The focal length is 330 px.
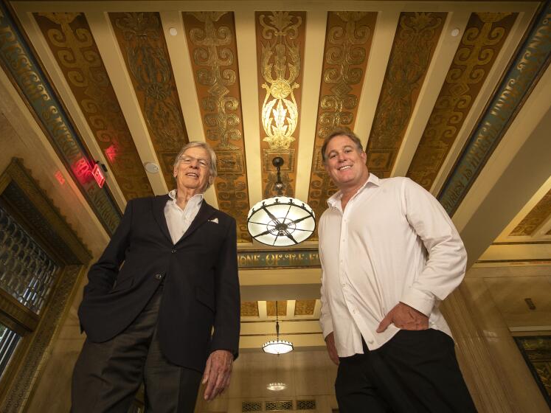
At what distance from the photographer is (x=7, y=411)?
273cm

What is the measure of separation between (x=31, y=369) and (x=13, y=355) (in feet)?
0.67

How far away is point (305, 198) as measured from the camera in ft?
15.4

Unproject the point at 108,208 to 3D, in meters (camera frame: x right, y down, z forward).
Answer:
(-2.21, 0.03, 4.35)

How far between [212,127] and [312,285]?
10.3ft

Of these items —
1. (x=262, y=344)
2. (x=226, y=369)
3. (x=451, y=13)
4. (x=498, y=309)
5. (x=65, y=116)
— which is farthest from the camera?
(x=262, y=344)

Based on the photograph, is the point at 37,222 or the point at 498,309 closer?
the point at 37,222

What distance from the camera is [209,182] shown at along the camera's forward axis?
5.86ft

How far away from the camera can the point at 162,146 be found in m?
3.85

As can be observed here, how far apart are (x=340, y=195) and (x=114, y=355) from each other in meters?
1.25

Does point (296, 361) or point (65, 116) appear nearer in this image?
point (65, 116)

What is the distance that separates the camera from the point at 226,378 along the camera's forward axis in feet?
3.99

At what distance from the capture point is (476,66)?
3.12 m

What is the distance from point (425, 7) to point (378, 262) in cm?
249

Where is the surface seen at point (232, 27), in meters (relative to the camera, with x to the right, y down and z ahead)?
(-0.38, -1.58, 2.88)

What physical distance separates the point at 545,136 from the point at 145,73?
3.87m

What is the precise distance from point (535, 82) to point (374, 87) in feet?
4.69

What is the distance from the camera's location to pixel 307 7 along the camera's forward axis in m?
2.72

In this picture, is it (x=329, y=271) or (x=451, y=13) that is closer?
(x=329, y=271)

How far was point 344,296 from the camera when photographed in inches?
51.5

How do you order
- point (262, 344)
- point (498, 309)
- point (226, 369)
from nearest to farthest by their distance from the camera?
point (226, 369), point (498, 309), point (262, 344)

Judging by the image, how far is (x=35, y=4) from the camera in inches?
102

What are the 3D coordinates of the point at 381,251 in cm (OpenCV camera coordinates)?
(43, 18, 129)
